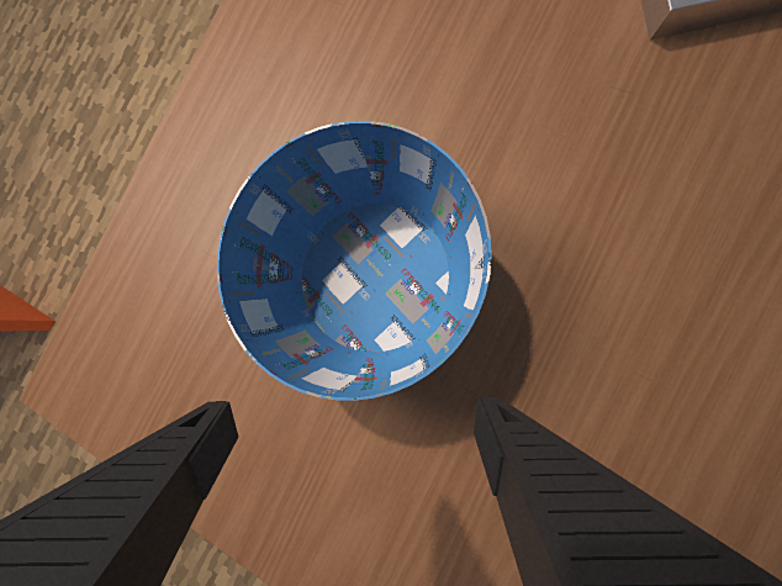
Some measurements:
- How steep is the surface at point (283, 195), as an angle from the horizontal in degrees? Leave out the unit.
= 79
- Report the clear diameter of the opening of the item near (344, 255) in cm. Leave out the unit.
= 13
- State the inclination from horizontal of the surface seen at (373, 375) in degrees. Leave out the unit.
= 75
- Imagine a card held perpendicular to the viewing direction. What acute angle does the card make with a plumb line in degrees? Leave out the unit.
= 79
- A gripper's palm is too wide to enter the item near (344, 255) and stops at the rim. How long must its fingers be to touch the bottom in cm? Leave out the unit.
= 6
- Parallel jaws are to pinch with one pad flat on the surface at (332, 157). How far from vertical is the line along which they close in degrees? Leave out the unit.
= 80
